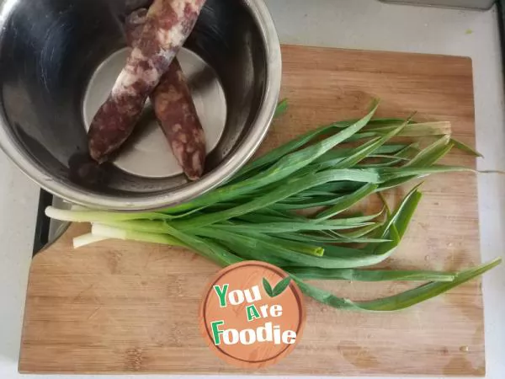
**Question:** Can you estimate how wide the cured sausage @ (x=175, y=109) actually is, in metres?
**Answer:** 0.033 metres

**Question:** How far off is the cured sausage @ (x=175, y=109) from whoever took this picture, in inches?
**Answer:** 27.1 inches

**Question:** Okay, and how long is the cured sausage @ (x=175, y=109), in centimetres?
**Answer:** 15.5 centimetres

